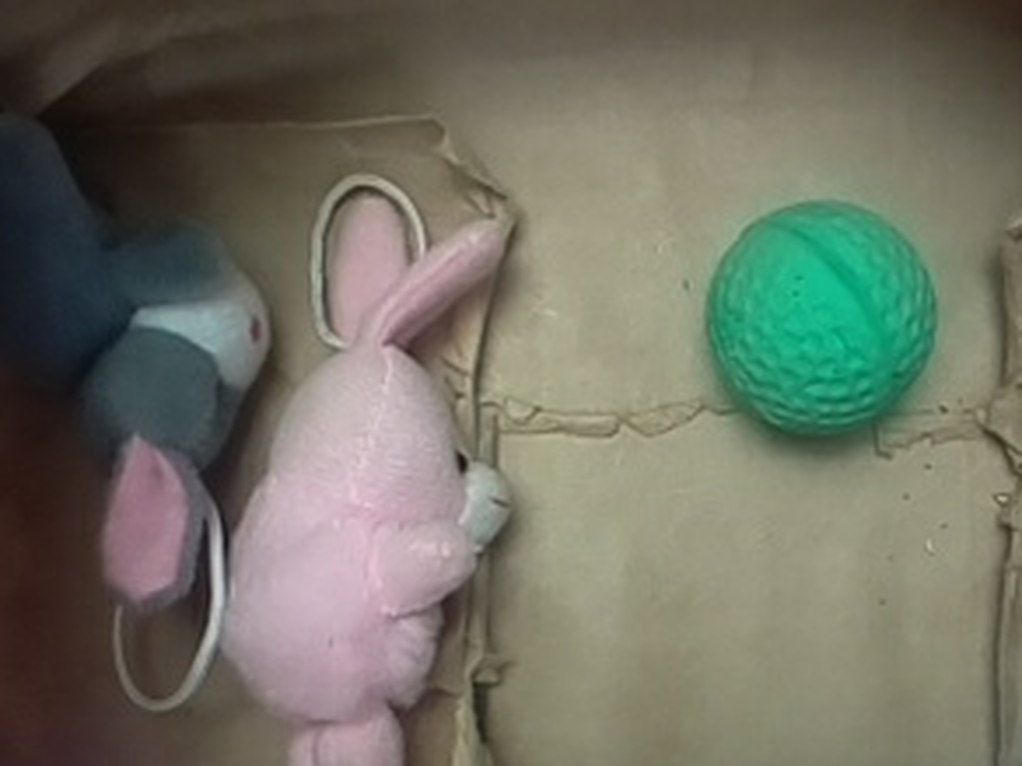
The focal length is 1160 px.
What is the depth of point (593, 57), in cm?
22.8
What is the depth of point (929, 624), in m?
0.229
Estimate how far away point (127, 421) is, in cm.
18.7
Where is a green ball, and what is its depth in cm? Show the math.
Pixel: (820, 299)
Edges: (739, 236), (900, 397)
Apparent span = sqrt((900 - 739)**2 + (397 - 236)**2) = 228 px
Real span ~ 4.0 cm
Distance from the camera = focal length * real span / apparent span = 1160 * 4.0 / 228 = 20.4 cm
